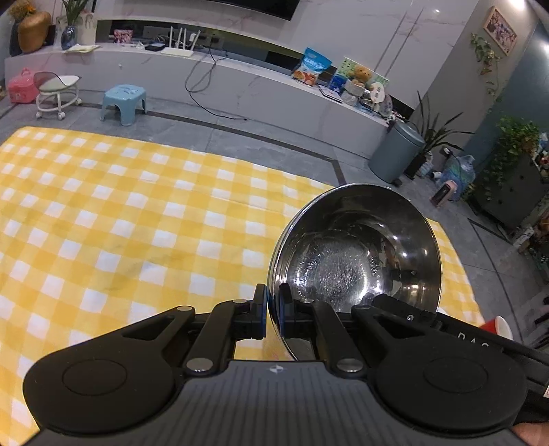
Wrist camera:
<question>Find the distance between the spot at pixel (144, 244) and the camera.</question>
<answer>30 centimetres</answer>
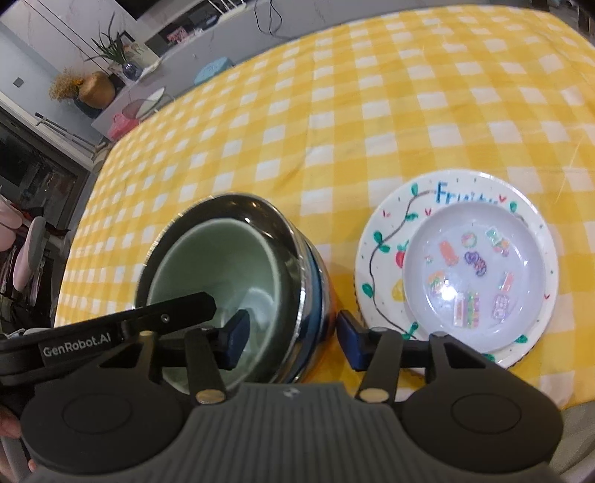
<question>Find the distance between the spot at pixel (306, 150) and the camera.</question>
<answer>28 centimetres</answer>
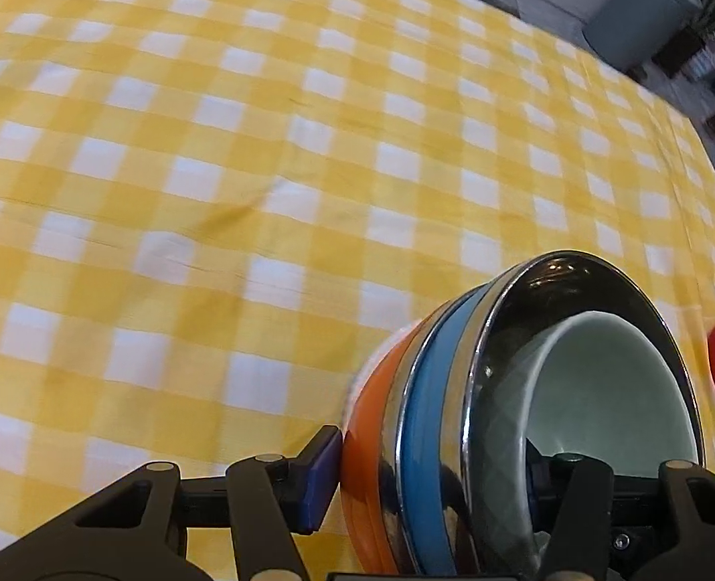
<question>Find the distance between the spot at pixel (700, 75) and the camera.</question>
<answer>166 centimetres</answer>
